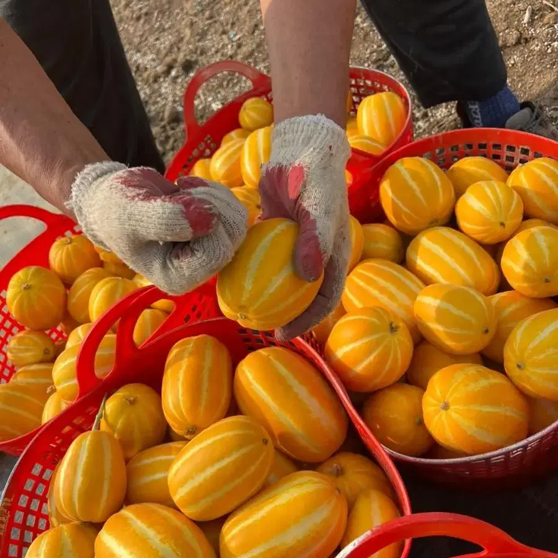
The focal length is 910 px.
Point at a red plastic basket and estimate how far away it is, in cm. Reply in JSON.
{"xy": [263, 88], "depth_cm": 146.4}
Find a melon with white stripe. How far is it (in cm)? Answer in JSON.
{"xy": [92, 477], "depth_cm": 100.6}
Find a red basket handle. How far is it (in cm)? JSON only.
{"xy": [208, 75], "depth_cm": 142.4}
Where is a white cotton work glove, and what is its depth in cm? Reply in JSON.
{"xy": [311, 206], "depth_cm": 93.0}
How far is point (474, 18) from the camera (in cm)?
132.6
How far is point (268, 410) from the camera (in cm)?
104.4
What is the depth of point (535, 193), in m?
1.15
